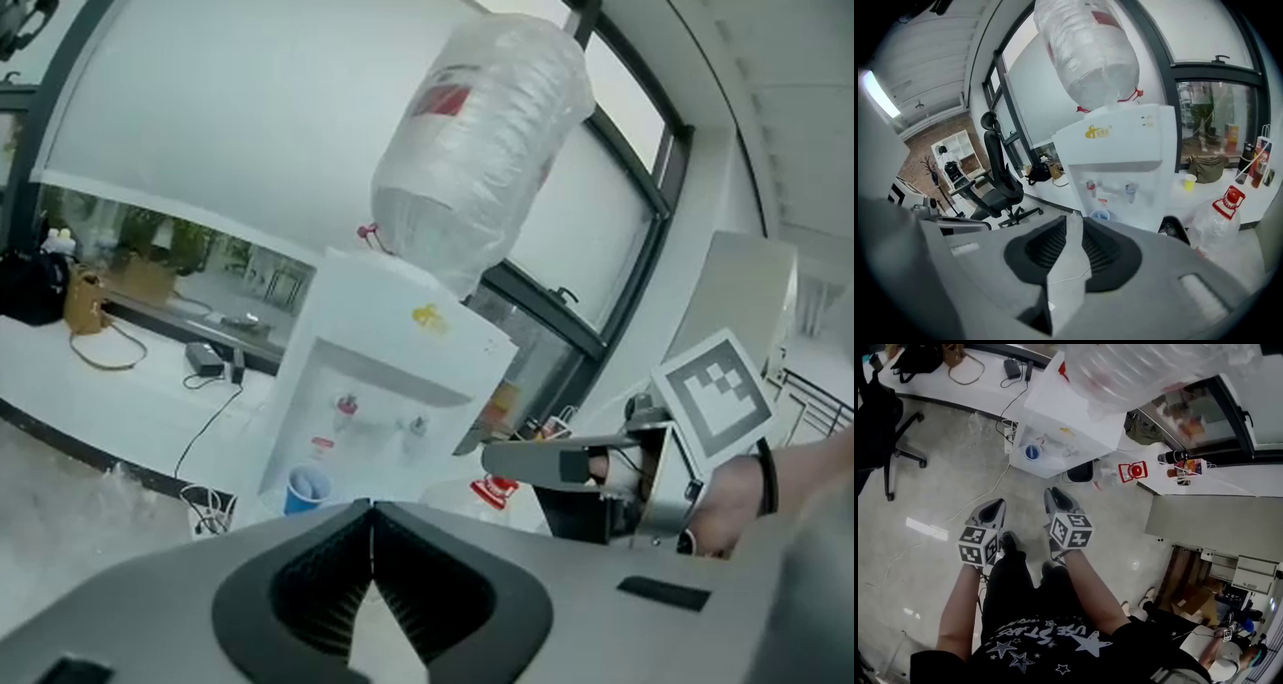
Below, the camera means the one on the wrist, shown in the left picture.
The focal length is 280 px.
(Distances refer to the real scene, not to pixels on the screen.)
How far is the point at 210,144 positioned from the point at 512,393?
5.374 feet

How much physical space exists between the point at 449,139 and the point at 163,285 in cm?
106.6

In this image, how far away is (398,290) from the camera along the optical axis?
1.060 feet

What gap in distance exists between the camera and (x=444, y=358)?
1.224 feet

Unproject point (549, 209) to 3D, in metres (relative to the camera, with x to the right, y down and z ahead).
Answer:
(0.505, -0.535, 1.081)

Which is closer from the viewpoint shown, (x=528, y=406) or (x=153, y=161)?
(x=153, y=161)

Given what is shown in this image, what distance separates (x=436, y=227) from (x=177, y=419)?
73.9 centimetres

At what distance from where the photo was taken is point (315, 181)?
30.79 inches

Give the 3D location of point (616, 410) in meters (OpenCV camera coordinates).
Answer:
(0.928, 0.305, 1.249)

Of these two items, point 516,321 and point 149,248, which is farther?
point 516,321

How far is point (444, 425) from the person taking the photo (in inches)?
17.19

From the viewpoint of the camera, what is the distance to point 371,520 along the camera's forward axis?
0.299ft

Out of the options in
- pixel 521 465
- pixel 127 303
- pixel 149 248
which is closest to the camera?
pixel 521 465

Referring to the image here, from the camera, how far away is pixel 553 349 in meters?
1.423

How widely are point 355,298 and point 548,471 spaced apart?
25.1 cm

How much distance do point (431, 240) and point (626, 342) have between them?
1403 millimetres

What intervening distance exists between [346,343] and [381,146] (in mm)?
806

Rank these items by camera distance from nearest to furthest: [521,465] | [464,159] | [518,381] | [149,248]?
[521,465]
[464,159]
[149,248]
[518,381]

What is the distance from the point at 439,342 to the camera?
1.187ft

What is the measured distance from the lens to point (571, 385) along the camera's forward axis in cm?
147.3

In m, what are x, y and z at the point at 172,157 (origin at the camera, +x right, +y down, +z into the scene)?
(-0.769, -0.632, 0.581)

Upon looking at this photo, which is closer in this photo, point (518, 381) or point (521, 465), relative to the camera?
point (521, 465)

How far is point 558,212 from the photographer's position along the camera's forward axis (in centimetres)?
110.3
